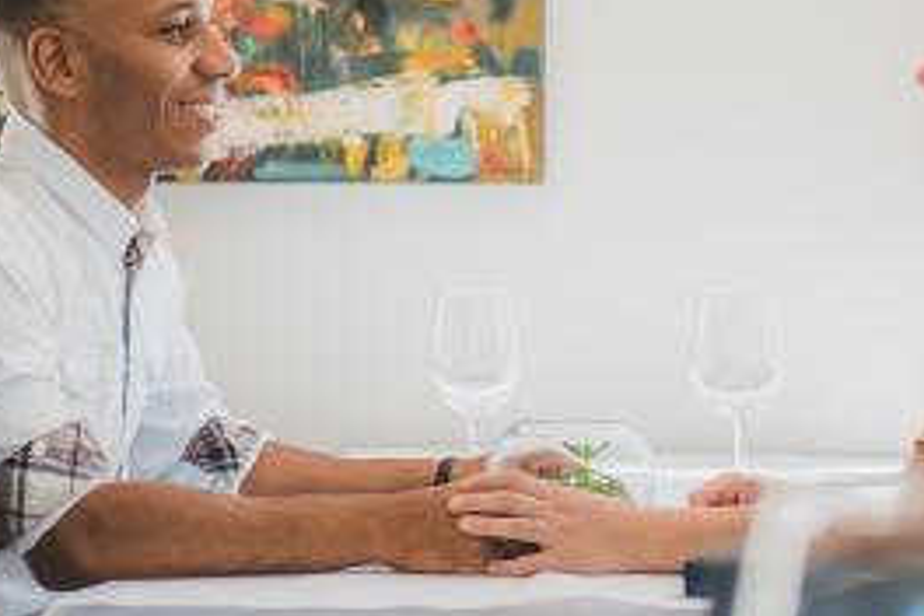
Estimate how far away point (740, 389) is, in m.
2.318
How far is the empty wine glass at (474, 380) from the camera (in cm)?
228.3
